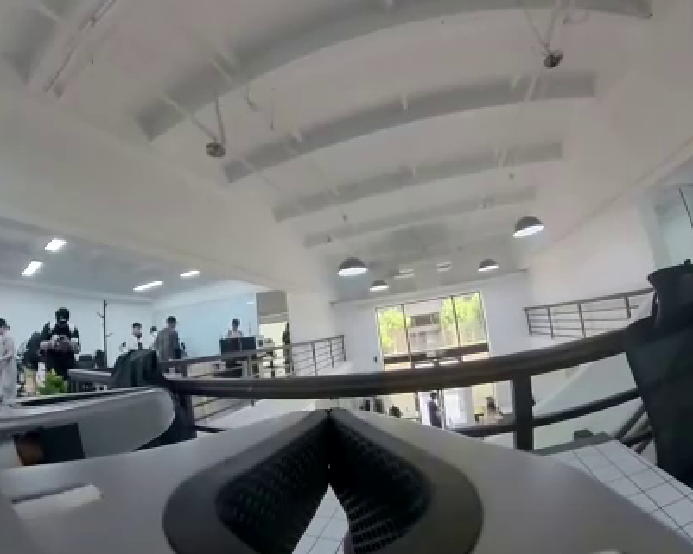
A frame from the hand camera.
When the surface at (318, 147) and the surface at (453, 354) are compared by camera distance, the farther is the surface at (453, 354).
In camera coordinates, the surface at (467, 54) has a depth of 2.18 m.
Of the surface at (519, 309) and the surface at (489, 206), the lower depth value goes to the surface at (489, 206).
The nearer to the camera, of the surface at (398, 202) and the surface at (424, 285), is the surface at (398, 202).
A string stretched from the surface at (489, 206) to the surface at (453, 354) would measure 3.42 m.
The real-world distance between the surface at (467, 54) and the surface at (424, 285) is approximately 4.81 m.
Taking depth into account, the surface at (519, 309) and the surface at (318, 147) are 5.54 m apart.
